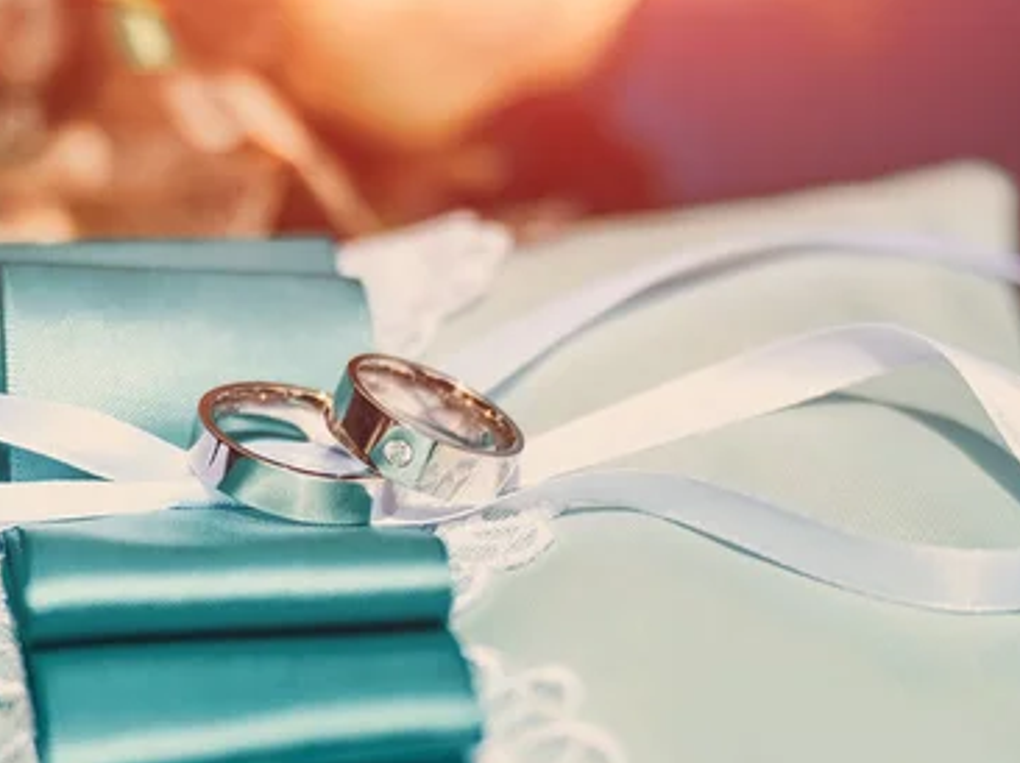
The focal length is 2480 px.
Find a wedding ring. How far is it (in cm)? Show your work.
Position in the image: (425, 430)
Opposite edges: (338, 385), (514, 477)
Size in the image = sqrt((514 - 338)**2 + (477 - 385)**2) = 199 px
True size ~ 2.2 cm
Distance from the camera = focal length * true size / size in the image = 2480 * 2.2 / 199 = 27.4 cm
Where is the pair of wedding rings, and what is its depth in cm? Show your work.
Position in the image: (358, 444)
Opposite edges: (193, 446), (519, 438)
Size in the image = sqrt((519 - 193)**2 + (446 - 438)**2) = 326 px
True size ~ 3.7 cm
Distance from the camera = focal length * true size / size in the image = 2480 * 3.7 / 326 = 28.1 cm
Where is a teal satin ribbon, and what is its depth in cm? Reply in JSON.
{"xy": [213, 580], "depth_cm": 26.4}
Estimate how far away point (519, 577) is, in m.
0.283
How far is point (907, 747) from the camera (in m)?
0.266
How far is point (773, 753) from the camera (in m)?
0.265
